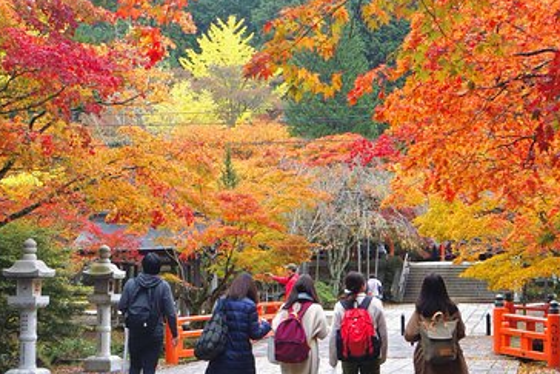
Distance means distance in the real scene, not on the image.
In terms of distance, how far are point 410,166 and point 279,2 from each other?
41.2 meters

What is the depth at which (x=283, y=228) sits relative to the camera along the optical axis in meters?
20.9

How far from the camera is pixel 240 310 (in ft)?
27.4

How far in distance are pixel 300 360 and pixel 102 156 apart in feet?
19.9

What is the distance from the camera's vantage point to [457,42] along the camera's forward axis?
7046 millimetres

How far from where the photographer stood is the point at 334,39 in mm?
6000

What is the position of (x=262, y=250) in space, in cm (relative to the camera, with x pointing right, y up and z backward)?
(-41, -148, -2163)

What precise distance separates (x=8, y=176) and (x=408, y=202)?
6.39 meters

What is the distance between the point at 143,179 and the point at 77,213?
1.85 m

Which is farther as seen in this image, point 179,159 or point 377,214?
point 377,214

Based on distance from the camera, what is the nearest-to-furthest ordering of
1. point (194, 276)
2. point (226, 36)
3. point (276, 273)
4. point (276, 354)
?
1. point (276, 354)
2. point (276, 273)
3. point (194, 276)
4. point (226, 36)

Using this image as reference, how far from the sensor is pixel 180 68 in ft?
153

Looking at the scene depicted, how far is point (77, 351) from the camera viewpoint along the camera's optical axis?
18.3 meters

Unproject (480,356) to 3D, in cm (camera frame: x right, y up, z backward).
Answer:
(384, -324, -1743)

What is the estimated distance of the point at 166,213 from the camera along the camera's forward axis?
13.5 metres

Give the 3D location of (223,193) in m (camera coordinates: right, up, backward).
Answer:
(-1.15, -0.12, -18.87)

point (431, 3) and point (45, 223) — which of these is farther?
point (45, 223)

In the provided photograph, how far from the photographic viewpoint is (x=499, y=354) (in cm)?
1746

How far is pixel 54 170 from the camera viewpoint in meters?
13.3

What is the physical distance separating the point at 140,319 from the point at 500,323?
9.95 m

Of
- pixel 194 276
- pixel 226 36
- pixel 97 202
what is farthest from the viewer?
pixel 226 36

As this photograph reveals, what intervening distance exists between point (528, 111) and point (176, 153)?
6.38 metres

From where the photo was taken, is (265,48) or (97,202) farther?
(97,202)
